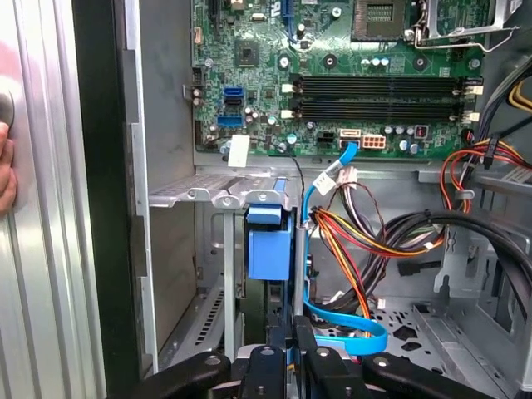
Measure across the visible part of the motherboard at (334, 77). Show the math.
Physical size ≈ 23.8 cm
Endpoints: (193, 76), (481, 80)
Apparent size = √((481 - 193)² + (80 - 76)²) = 288 px
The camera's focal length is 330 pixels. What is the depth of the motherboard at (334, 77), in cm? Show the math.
Depth = focal length × physical size / apparent size = 330 × 23.8 / 288 = 27.3 cm
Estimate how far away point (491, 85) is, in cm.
28.0
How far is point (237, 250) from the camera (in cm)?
17.8
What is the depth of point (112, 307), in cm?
16.5
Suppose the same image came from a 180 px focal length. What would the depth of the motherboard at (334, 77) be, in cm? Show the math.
Depth = focal length × physical size / apparent size = 180 × 23.8 / 288 = 14.9 cm
